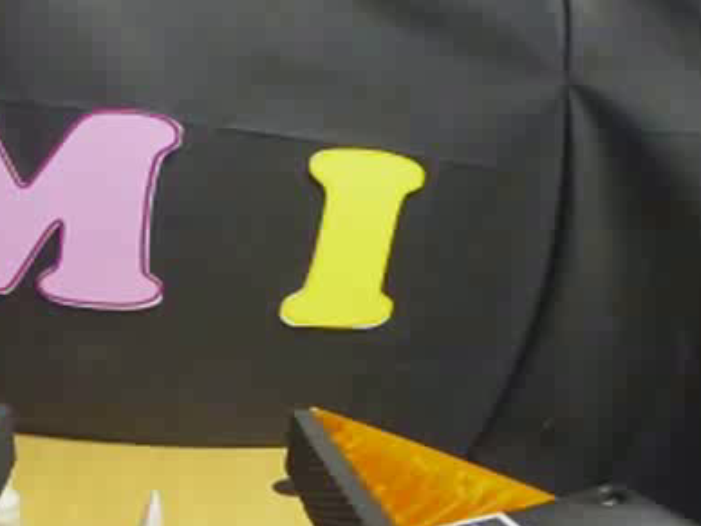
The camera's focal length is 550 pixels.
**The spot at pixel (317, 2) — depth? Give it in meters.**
~0.650 m.

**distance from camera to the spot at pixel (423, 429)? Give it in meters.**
~0.891 m.

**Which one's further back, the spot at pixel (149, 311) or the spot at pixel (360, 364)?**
The spot at pixel (360, 364).

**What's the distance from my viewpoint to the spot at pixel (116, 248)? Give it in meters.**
~0.612 m.

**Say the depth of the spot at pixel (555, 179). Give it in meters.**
~0.868 m.

